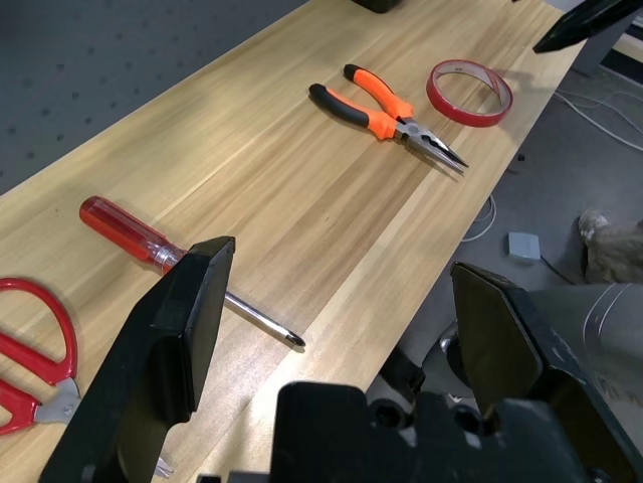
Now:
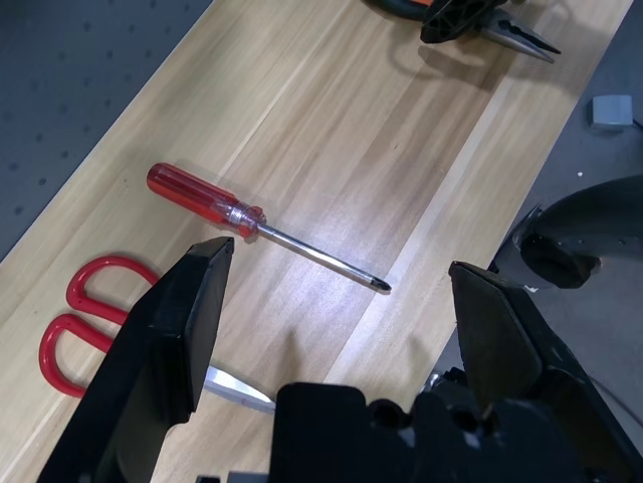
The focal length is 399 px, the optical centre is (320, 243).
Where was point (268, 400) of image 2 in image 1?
hidden
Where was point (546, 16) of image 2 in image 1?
[459, 139]
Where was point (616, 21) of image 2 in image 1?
[510, 153]
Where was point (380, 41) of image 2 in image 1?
[325, 134]
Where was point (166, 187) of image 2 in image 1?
[98, 219]
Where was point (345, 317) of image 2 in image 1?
[254, 371]
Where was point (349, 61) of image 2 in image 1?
[296, 145]
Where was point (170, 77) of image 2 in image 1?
[129, 130]
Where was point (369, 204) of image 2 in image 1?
[295, 265]
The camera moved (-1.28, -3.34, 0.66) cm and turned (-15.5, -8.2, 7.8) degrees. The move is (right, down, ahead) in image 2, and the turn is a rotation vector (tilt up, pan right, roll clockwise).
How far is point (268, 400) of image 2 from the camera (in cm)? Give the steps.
Same point in image 1: hidden, so can't triangulate
Depth ≈ 24.2 cm
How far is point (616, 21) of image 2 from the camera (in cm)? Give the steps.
Same point in image 1: (510, 153)
Lens distortion: small
With the camera's turn undone = (510, 153) rotated by (15.5, 8.2, -7.8) degrees = (590, -22)
Disparity in y = -22 - 21 = -43 px
Pixels from centre = -22 - 243 = -265 px
Depth = (focal length · move down - pixels from centre · move ahead) / disparity = (399 · (-3.34) - (-265) · 0.66) / (-43) = (-1332.66 - (-174.9)) / (-43) = -1157.76 / (-43) = 26.9 cm
